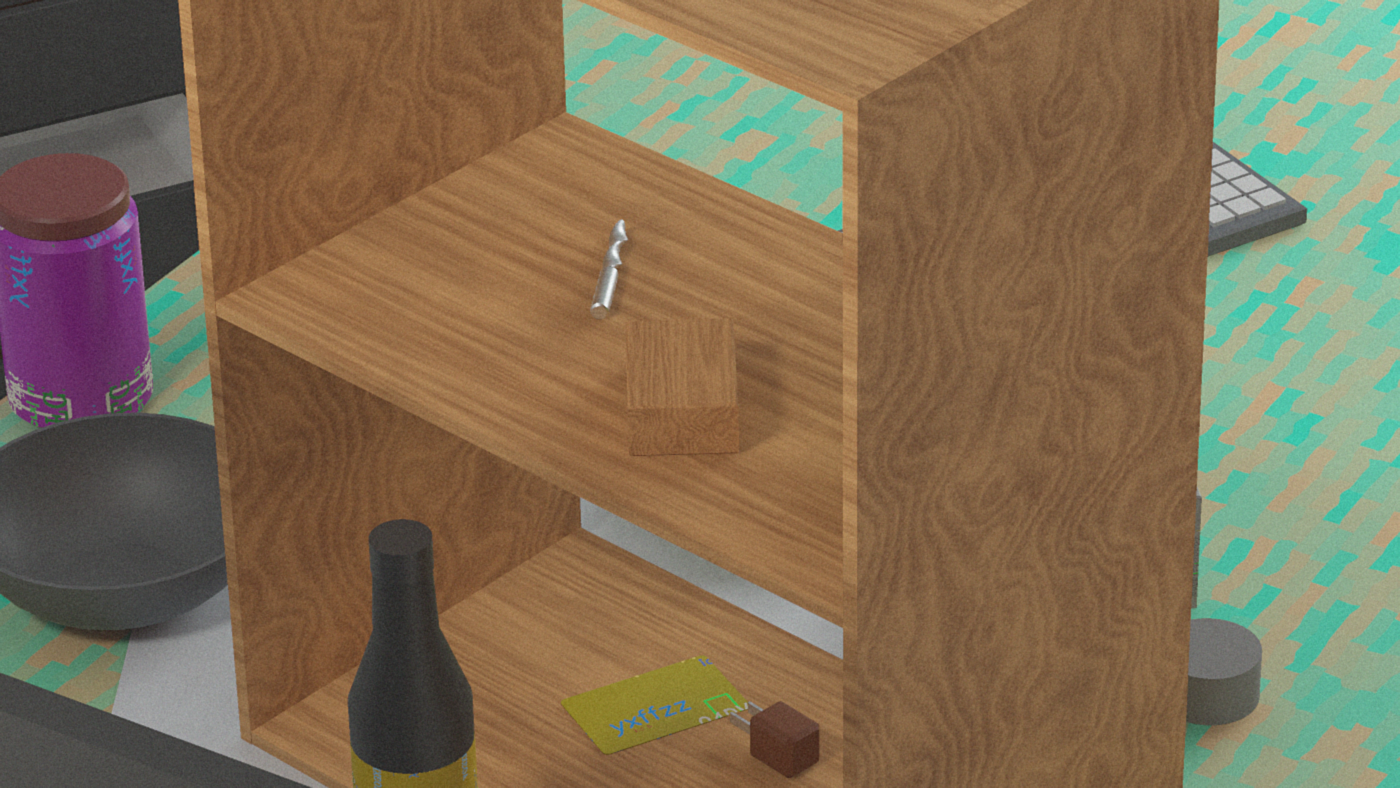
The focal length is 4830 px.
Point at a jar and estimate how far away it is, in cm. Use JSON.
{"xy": [71, 291], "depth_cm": 271.0}
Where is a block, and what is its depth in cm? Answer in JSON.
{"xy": [682, 387], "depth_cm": 224.1}
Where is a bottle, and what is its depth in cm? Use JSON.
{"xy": [409, 676], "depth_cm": 228.0}
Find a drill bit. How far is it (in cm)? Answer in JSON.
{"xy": [608, 273], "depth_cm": 236.5}
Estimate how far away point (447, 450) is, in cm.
254.8
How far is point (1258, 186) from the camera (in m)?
2.95
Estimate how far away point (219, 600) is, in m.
2.62
